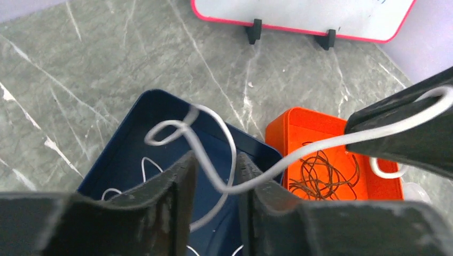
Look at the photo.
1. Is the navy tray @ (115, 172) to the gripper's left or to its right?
Left, I think.
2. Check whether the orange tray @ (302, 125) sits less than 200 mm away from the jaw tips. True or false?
False
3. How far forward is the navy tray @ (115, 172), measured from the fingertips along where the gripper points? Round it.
Looks like 2 in.
